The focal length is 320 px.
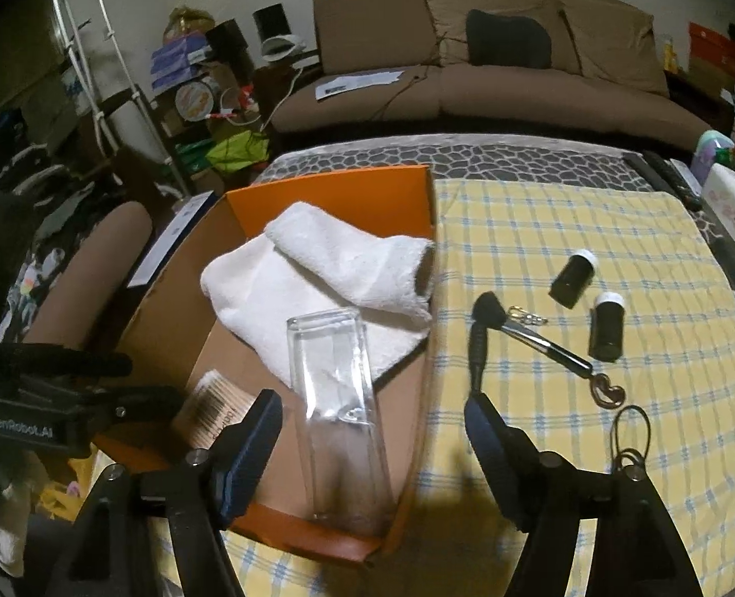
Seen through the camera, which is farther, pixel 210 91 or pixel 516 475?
pixel 210 91

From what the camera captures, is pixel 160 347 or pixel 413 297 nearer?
pixel 413 297

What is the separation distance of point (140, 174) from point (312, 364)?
895 mm

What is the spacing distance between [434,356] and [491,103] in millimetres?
909

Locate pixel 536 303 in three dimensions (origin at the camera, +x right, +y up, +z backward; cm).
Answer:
(15.5, -0.4, -26.2)

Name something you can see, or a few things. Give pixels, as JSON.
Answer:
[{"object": "table", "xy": [612, 288]}]

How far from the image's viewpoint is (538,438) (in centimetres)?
18.8

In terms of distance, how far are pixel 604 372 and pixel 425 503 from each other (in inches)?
7.00

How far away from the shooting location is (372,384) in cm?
21.8

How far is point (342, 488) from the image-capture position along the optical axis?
19.3cm

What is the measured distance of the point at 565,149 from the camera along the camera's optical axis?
442 mm

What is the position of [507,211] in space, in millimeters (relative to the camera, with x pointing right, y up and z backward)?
(171, 108, -352)

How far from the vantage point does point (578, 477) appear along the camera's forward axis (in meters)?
0.06

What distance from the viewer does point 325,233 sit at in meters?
0.27

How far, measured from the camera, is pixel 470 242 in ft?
1.07

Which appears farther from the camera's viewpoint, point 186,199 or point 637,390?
point 186,199

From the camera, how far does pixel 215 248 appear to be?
324 mm

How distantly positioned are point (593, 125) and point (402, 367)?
105.4cm
